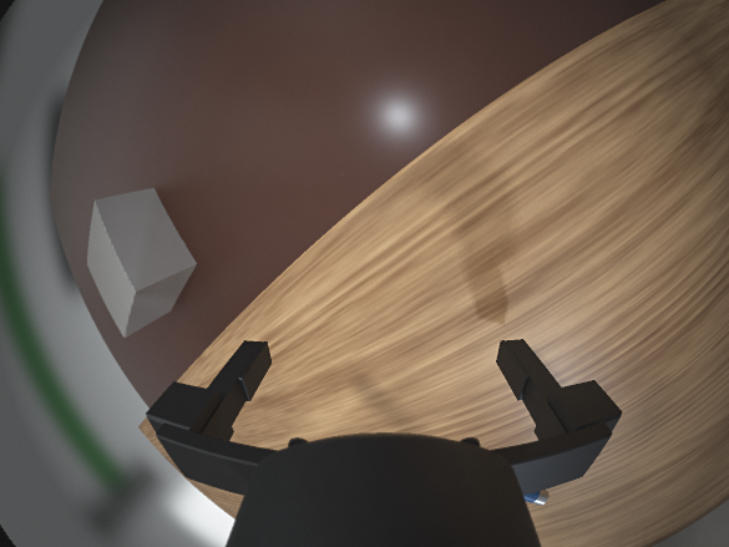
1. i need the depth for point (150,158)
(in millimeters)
1307 mm
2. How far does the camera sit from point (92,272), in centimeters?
123.5 cm
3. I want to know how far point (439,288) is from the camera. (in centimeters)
12.6 cm
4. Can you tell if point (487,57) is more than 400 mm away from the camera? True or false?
True
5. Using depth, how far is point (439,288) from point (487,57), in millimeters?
982 mm
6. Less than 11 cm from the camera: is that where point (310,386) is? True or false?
False
